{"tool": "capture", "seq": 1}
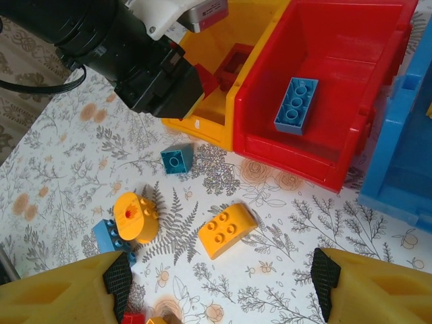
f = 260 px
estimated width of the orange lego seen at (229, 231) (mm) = 34
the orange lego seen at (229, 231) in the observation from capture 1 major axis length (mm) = 62
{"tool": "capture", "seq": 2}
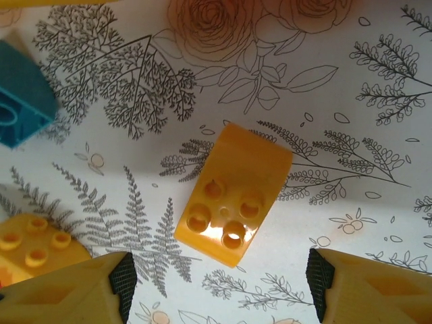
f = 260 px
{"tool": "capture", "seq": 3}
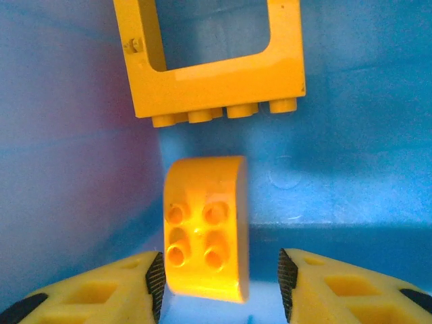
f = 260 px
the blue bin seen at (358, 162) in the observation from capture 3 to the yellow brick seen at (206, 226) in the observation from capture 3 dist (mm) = 72
